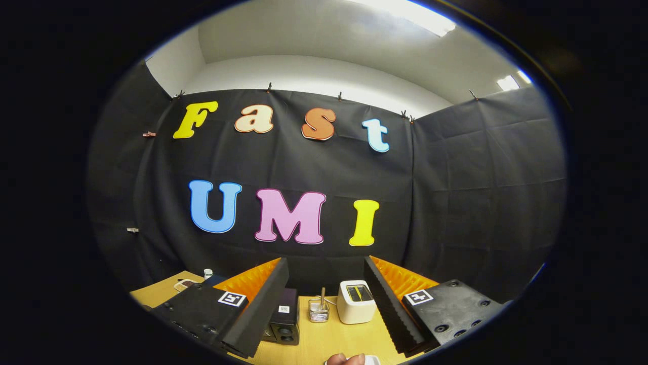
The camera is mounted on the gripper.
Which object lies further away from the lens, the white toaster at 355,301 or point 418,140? That would be point 418,140.
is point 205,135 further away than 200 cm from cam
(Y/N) N
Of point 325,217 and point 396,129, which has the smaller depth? The nearer one is point 325,217.
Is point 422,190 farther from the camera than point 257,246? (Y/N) Y
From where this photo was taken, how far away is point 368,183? I'd estimate 97.5 cm.
